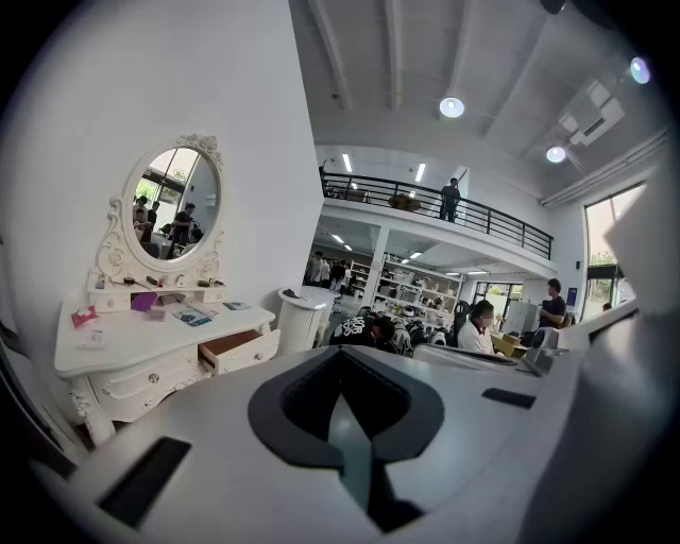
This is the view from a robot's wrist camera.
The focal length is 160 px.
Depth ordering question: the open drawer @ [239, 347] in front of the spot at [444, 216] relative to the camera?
Yes.
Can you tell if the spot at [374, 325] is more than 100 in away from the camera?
No.
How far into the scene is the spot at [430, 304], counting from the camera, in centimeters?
Approximately 356.8 cm.
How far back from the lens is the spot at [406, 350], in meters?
Approximately 2.379 m.
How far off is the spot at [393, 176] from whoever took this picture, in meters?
Approximately 4.822 m.
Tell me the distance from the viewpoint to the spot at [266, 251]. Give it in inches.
Approximately 50.8 in.
